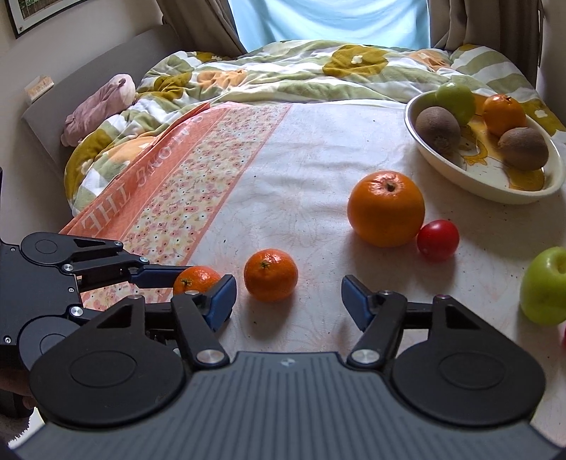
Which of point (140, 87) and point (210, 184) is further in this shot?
point (140, 87)

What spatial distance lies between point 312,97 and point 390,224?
71.1 centimetres

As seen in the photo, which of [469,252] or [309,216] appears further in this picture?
[309,216]

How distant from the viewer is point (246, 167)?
0.958ft

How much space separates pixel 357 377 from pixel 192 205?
0.253 meters

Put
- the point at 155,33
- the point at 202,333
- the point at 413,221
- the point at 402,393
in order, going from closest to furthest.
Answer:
the point at 402,393
the point at 202,333
the point at 413,221
the point at 155,33

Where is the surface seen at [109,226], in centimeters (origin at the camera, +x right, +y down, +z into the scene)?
(-21.5, 1.2, 26.9)

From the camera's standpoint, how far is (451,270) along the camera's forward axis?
163 mm

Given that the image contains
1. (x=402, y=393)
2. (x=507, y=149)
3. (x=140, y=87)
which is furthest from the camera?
(x=140, y=87)

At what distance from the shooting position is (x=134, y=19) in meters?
1.061

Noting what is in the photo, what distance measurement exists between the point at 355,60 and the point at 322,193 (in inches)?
32.90

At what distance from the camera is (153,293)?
0.205 metres

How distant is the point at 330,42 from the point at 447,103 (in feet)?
3.093

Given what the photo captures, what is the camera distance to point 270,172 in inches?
10.86

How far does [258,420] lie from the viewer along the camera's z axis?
0.124 ft

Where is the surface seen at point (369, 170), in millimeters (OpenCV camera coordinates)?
(82, -46, 247)

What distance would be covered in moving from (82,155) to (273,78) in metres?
0.791

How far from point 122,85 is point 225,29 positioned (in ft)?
2.506

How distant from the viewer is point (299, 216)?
0.228 meters

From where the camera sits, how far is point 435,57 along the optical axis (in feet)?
2.765

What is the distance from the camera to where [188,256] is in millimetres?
225

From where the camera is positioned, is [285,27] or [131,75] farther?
[285,27]

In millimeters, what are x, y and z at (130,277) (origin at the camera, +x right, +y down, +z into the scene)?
(-108, 42, 157)
